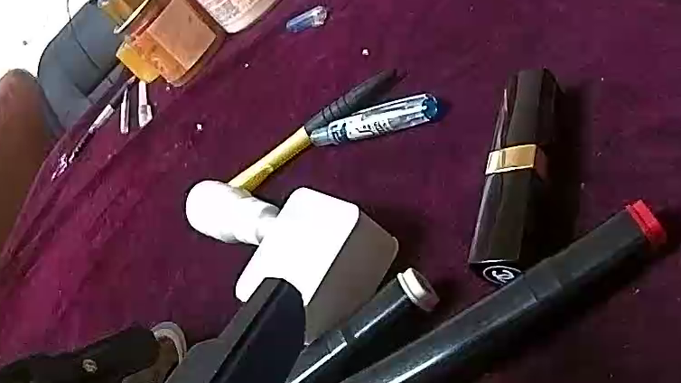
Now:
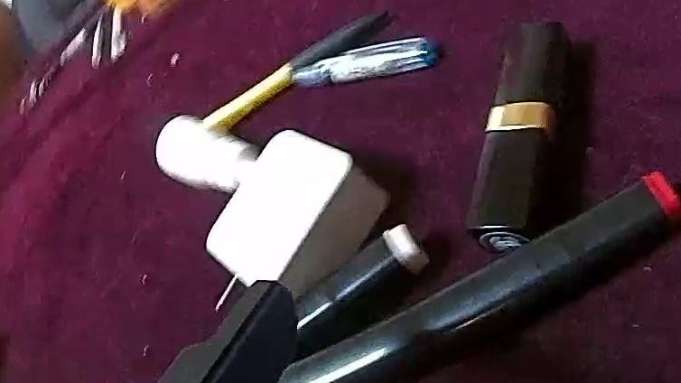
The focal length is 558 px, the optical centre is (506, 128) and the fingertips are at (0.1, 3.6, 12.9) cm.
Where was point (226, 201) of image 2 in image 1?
[250, 254]
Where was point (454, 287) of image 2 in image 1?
[458, 318]
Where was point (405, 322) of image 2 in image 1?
[414, 352]
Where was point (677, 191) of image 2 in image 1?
[660, 217]
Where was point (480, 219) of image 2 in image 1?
[480, 255]
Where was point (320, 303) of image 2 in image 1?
[338, 342]
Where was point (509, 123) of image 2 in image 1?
[505, 165]
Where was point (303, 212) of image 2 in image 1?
[320, 260]
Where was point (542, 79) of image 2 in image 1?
[534, 123]
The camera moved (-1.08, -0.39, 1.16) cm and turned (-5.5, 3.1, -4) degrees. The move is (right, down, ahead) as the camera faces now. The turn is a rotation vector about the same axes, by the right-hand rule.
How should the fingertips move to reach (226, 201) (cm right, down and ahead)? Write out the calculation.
Same point in image 1: (250, 254)
Lens distortion: too large to triangulate
Depth ≈ 21.8 cm
Right of the camera ≈ -12.1 cm
Down from the camera ≈ 3.1 cm
From the fingertips = (right, down, depth) - fingertips = (-12.1, 3.1, 21.8) - (0.1, 3.6, 12.9) = (-12.2, -0.5, 8.9) cm
Between the fingers? no
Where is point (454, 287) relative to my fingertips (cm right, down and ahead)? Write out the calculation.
Same point in image 1: (458, 318)
Lens distortion: small
Corrected for the turn = (458, 318) rotated by (5.5, -3.1, 4) degrees = (418, 256)
Parallax in x = 418 - 454 = -36 px
Pixels from centre = 418 - 506 = -88 px
Depth = (focal length × move right - pixels from centre × move ahead) / parallax = (558 × (-1.08) - (-88) × 1.16) / (-36) = (-602.64 - (-102.08)) / (-36) = -500.56 / (-36) = 13.9 cm
Right of the camera = (x - centre x) × depth / focal length = (454 - 506) × 13.9 / 558 = -1.3 cm
Down from the camera = (y - centre y) × depth / focal length = (287 - 128) × 13.9 / 558 = 4.0 cm
From the fingertips = (right, down, depth) - fingertips = (-1.3, 4.0, 13.9) - (0.1, 3.6, 12.9) = (-1.4, 0.4, 1.0) cm
Between the fingers? maybe
